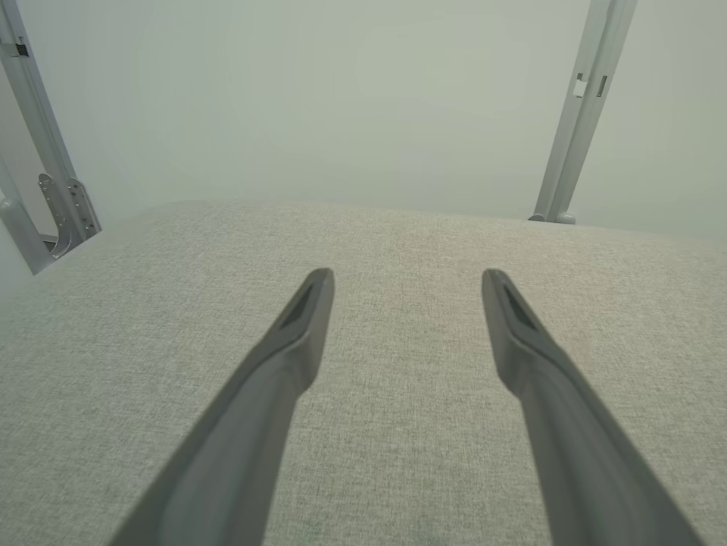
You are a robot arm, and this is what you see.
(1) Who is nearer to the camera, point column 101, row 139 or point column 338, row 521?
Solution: point column 338, row 521
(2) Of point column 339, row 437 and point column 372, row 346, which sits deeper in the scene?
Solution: point column 372, row 346
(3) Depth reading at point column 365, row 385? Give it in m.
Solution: 0.211 metres
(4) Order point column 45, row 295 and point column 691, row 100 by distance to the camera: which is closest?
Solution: point column 45, row 295
